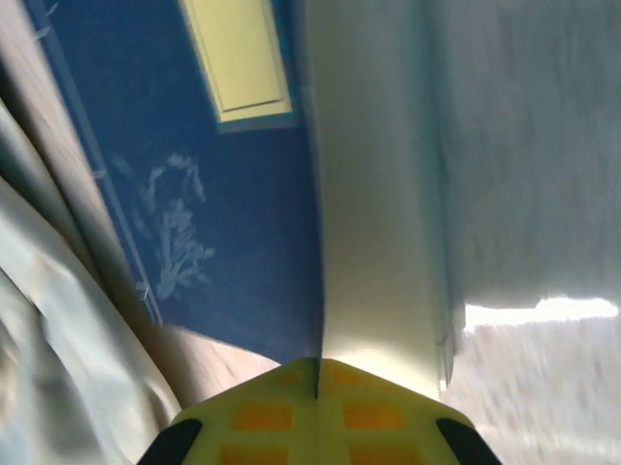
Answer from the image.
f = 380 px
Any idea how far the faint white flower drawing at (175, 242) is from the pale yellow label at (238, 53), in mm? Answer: 78
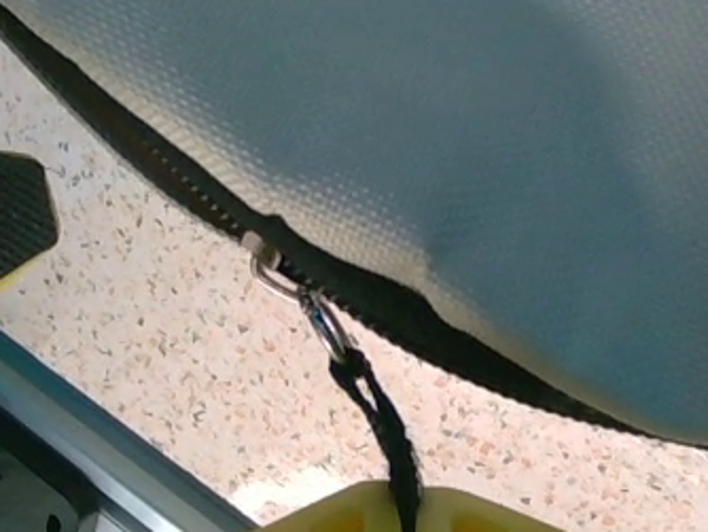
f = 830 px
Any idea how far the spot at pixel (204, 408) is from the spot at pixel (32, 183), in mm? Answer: 143
